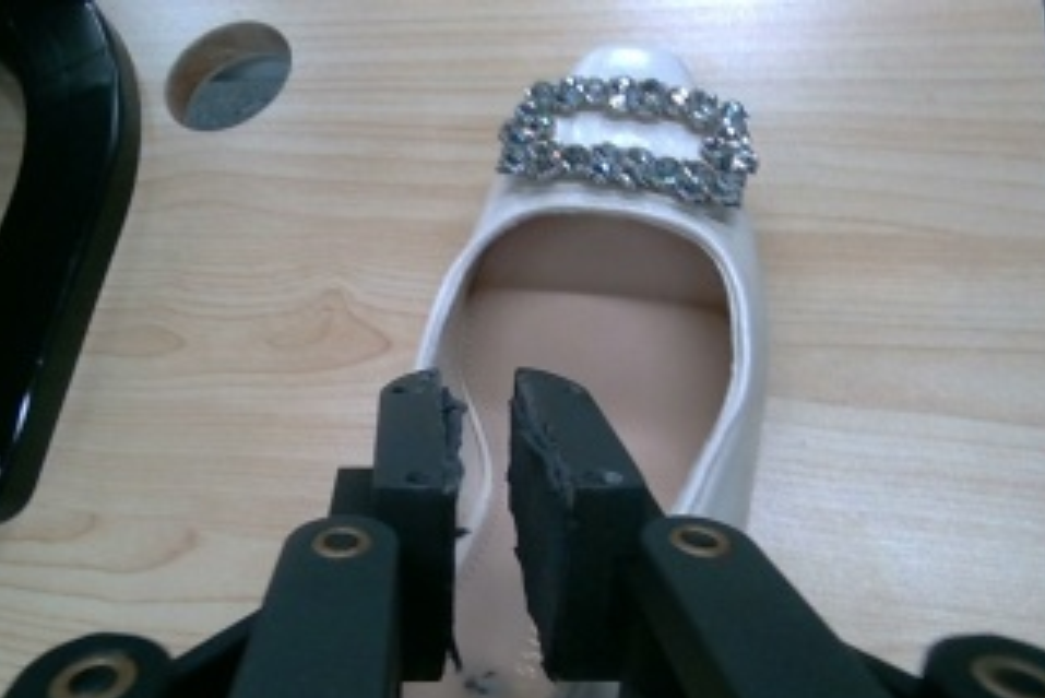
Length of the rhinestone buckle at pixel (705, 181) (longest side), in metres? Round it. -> 0.06 metres end to end.
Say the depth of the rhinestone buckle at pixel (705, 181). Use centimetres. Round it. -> The depth is 16 centimetres.
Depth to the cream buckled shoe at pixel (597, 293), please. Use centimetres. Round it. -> It's roughly 19 centimetres from the lens.
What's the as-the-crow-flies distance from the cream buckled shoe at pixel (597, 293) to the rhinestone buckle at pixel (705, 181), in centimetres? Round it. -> Around 4 centimetres, point to point.
